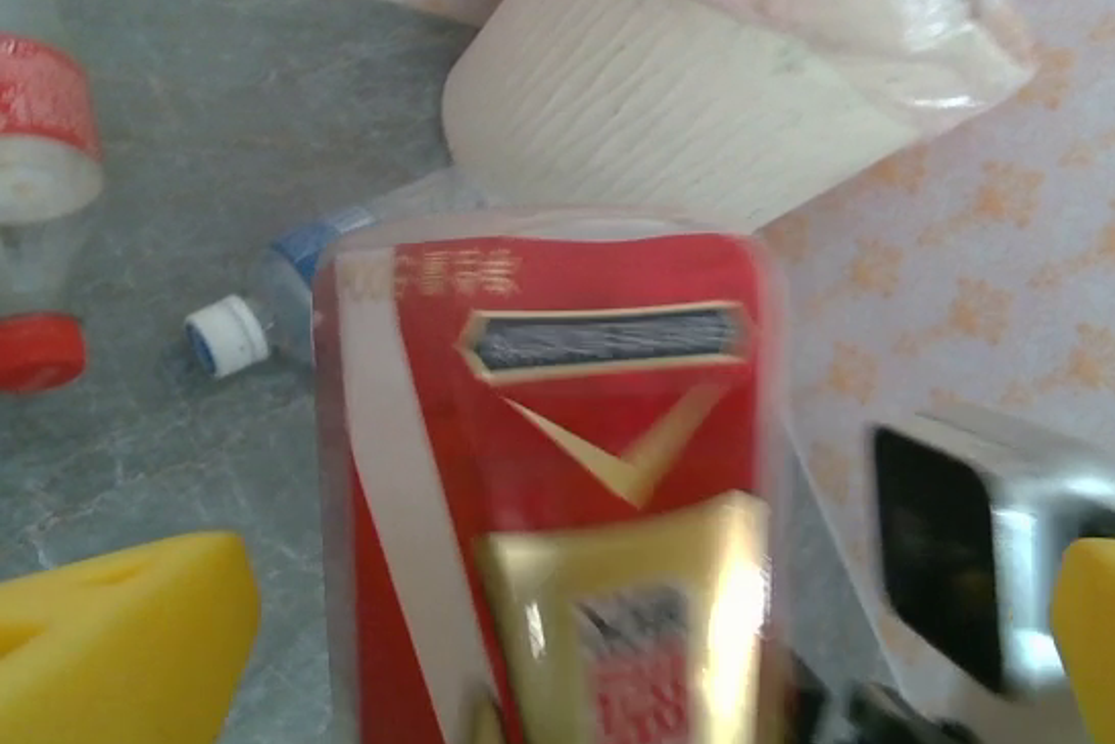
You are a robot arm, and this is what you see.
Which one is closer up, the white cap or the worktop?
the white cap
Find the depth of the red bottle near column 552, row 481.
0.089 metres
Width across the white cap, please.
0.029 metres
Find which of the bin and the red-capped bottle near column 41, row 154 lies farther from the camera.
the bin
